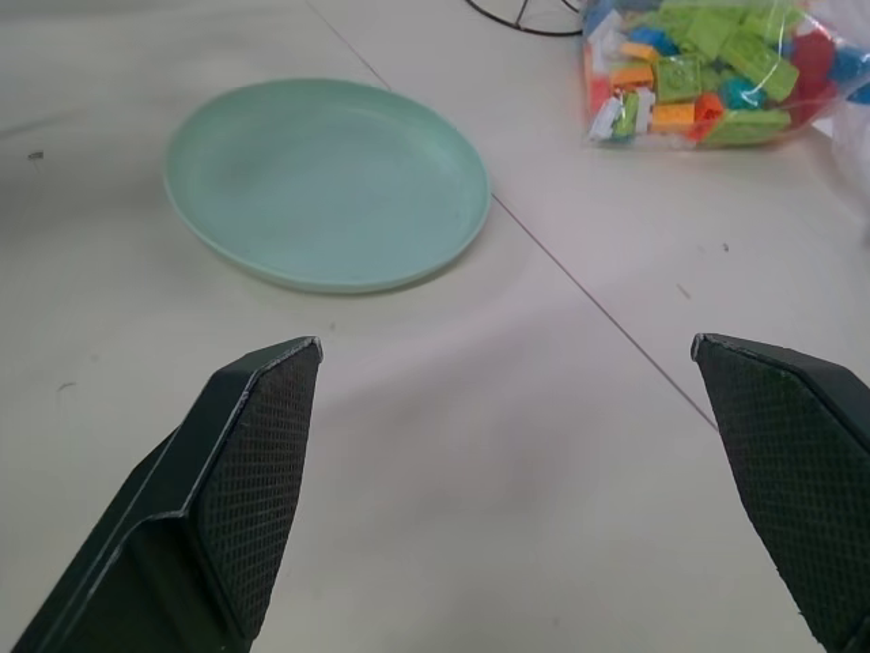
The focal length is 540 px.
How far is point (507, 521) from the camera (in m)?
0.232
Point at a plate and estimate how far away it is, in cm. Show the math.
Location: (326, 181)
Opposite edges: (166, 187), (488, 187)
Apparent span = 488 - 166 = 322 px
Actual span ≈ 20.2 cm
Depth = focal length * actual span / apparent span = 540 * 20.2 / 322 = 33.9 cm
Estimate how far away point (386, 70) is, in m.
0.450
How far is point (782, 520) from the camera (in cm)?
7.7
